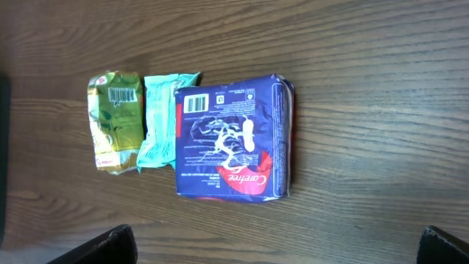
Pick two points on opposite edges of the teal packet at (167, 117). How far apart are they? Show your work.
Physical size ≈ 11.8 cm
Edge pixels: (163, 165), (171, 74)
Apparent size = √((171 - 163)² + (165 - 74)²) = 91 px
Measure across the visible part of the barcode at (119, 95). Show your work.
Physical size ≈ 3.2 cm
Edge pixels: (108, 95), (135, 95)
Apparent size = 135 - 108 = 27 px
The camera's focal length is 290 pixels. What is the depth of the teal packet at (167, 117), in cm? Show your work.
Depth = focal length × physical size / apparent size = 290 × 11.8 / 91 = 37.6 cm
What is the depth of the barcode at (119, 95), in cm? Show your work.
Depth = focal length × physical size / apparent size = 290 × 3.2 / 27 = 34.4 cm
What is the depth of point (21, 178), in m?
0.520
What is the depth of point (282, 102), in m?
0.286
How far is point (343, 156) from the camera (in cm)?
30.6
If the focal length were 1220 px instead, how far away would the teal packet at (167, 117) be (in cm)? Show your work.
Depth = focal length × physical size / apparent size = 1220 × 11.8 / 91 = 158.2 cm
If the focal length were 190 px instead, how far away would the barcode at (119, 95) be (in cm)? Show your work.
Depth = focal length × physical size / apparent size = 190 × 3.2 / 27 = 22.5 cm
